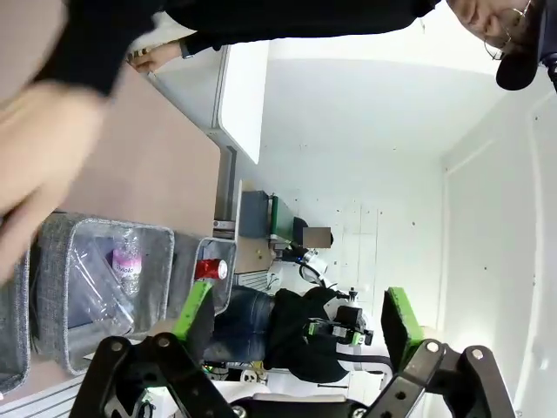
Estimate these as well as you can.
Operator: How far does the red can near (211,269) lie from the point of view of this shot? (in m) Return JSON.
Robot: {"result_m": 0.801}
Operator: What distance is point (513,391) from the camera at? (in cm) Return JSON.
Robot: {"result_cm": 143.4}
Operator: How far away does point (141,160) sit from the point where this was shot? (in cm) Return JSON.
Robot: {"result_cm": 63.9}
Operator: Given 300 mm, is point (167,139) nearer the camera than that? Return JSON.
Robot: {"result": false}
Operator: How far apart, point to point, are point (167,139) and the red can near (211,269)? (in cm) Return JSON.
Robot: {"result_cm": 35.0}
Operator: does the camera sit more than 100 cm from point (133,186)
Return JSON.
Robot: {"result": false}
